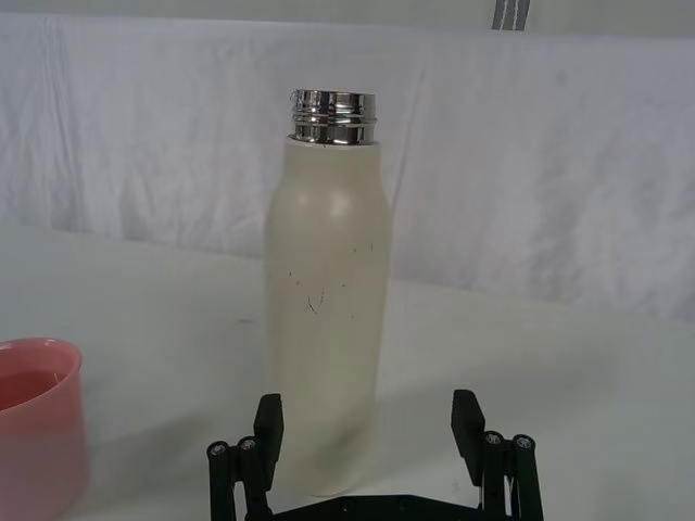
Estimate how far from the lens the thermos at column 328, row 282 is. In cm, please. A rough figure will do. Leave out the unit.
20

Distance of pixel column 9, row 382 from the lens? In cm, please. A rough figure will do. Leave out the unit.
24

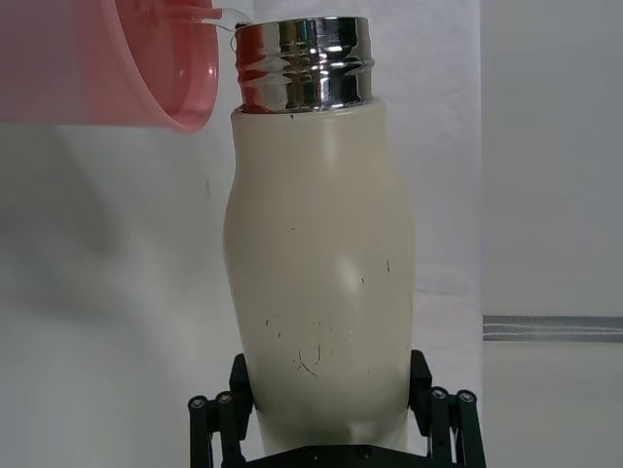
Estimate how far from the lens the cup lid at column 117, row 62 is. In cm, please. A rough figure will do. Leave out the unit.
9

Distance of pixel column 76, row 300 from the lens? In cm, please. A rough figure will do. Leave out the unit.
18

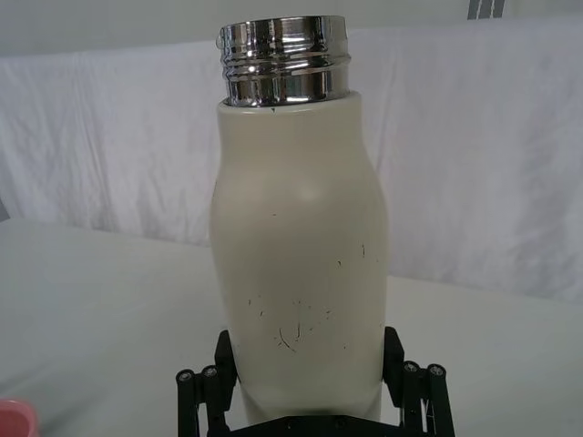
Estimate how far from the lens the thermos at column 301, row 274 is. In cm, please. A rough figure will do. Leave out the unit.
12

Distance of pixel column 275, row 364 from the lens? In cm, please. A rough figure will do. Leave out the unit.
14

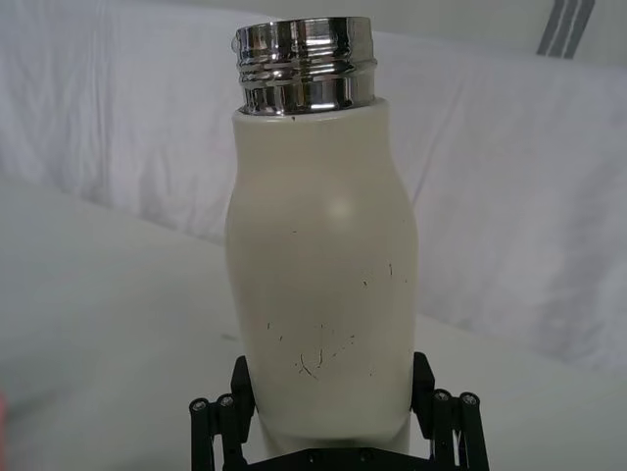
Estimate how far from the lens pixel column 475, row 59 is. In cm, please. A rough figure will do. Leave out the unit.
42

Distance of pixel column 491, row 87 from the lens? In cm, please. A rough figure will do. Leave out the unit.
42

